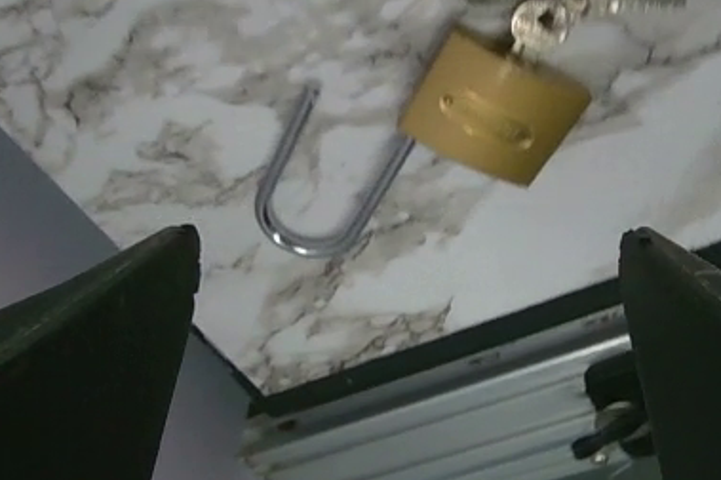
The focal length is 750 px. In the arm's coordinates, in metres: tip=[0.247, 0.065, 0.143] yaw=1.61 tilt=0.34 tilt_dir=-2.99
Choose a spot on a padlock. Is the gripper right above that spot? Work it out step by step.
Padlock: pixel (487, 109)
Going straight down, the gripper lands at: (438, 11)
Offset right in the image ≈ 0.019 m
Offset up in the image ≈ -0.032 m
Image right, in the arm's axes = (cos(yaw), sin(yaw)) = (cos(1.61), sin(1.61)) = (-0.039, 0.999)
Image up, in the arm's axes = (-sin(yaw), cos(yaw)) = (-0.999, -0.039)
Move = offset right × image right + offset up × image up = 0.019 × (-0.039, 0.999) + (-0.032) × (-0.999, -0.039) = (0.031, 0.020) m
Goal = tip + move = (0.247, 0.065) + (0.031, 0.020) = (0.278, 0.085) m
Length of the move = √(0.031² + 0.020²) = 0.037 m
Lined up (within 0.02 m)? 0.037 ≥ 0.02, so no
